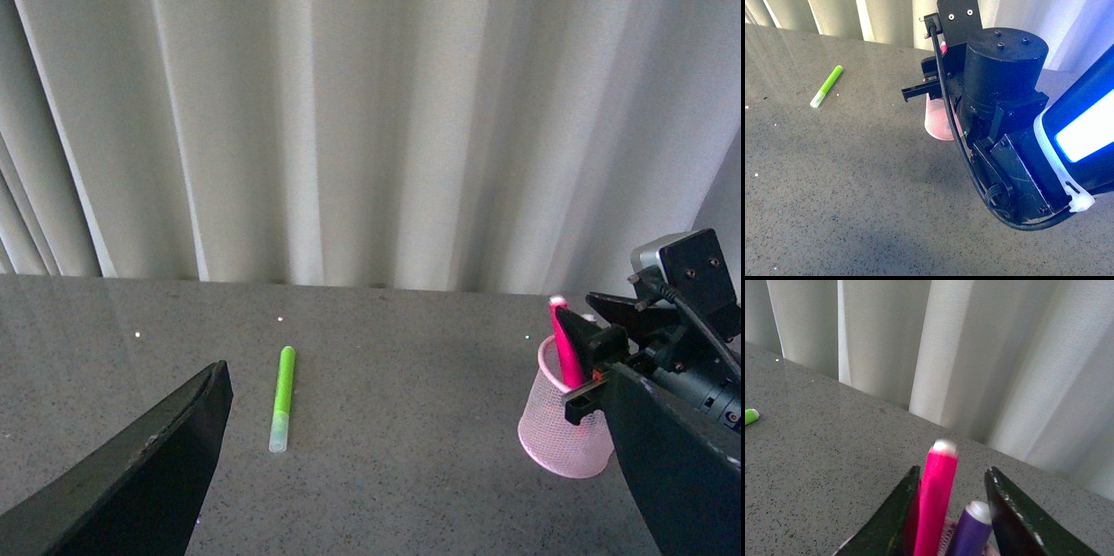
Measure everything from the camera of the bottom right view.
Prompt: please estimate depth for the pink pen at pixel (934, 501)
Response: 103 mm.

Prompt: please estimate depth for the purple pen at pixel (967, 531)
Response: 97 mm.

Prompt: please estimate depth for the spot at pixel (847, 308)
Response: 327 mm.

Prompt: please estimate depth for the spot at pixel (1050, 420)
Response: 282 mm.

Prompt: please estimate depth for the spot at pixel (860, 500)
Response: 228 mm.

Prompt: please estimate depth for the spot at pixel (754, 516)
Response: 198 mm.

